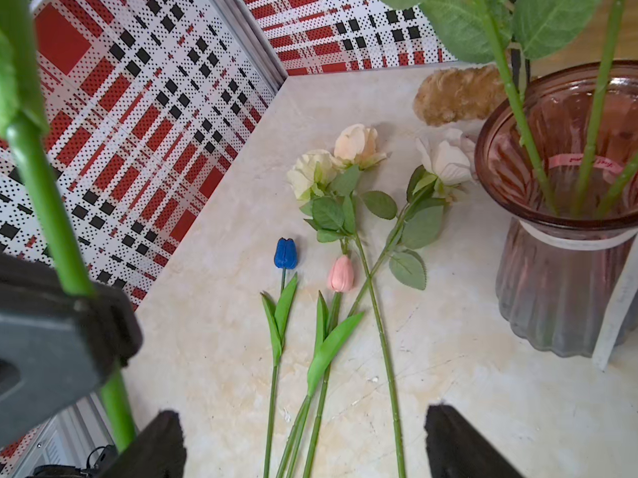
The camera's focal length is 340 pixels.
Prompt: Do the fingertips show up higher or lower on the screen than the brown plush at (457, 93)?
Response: lower

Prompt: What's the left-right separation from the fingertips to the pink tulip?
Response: right: 0.051m

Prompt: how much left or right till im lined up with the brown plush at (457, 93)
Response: right: 0.181m

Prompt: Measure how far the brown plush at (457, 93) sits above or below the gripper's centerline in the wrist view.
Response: up: 0.056m

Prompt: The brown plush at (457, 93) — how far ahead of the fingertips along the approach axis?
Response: approx. 0.372m

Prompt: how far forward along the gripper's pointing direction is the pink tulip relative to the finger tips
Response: approx. 0.308m

